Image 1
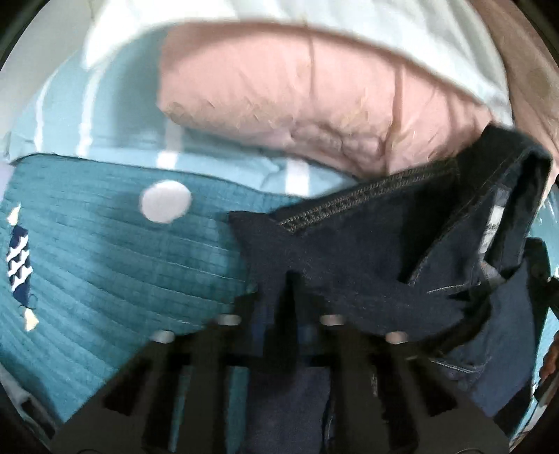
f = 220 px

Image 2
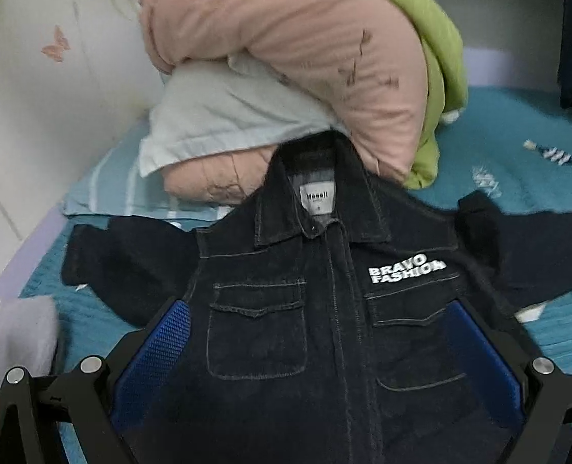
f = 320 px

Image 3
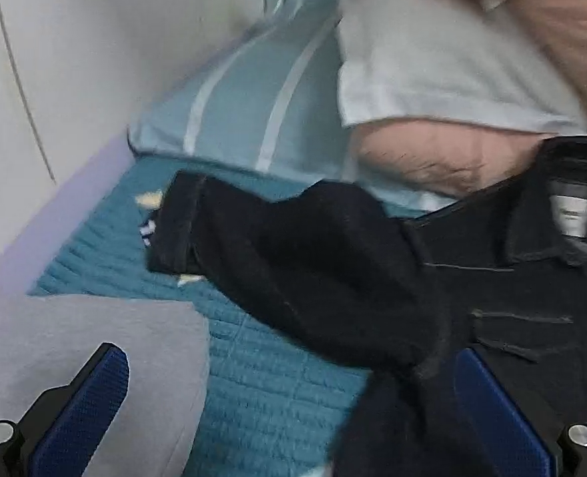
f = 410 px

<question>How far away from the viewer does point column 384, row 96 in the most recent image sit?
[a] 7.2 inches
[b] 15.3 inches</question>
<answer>b</answer>
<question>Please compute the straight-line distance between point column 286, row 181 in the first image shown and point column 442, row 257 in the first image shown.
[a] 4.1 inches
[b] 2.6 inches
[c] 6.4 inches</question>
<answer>c</answer>
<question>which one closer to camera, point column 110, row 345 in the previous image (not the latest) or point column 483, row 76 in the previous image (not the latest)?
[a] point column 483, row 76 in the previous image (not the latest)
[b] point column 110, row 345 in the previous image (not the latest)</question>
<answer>b</answer>
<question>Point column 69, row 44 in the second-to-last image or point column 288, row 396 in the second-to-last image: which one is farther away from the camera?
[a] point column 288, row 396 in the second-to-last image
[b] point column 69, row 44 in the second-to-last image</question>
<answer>b</answer>
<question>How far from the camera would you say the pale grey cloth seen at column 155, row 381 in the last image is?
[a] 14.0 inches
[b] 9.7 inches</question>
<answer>b</answer>
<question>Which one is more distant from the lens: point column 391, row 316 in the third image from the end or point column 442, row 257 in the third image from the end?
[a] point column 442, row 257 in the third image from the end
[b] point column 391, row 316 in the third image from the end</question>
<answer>a</answer>
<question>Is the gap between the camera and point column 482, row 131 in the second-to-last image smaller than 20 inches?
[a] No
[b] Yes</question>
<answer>a</answer>
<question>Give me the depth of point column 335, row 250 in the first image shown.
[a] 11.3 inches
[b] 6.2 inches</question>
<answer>b</answer>
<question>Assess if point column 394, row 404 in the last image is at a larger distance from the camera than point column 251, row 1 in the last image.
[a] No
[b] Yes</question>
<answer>a</answer>
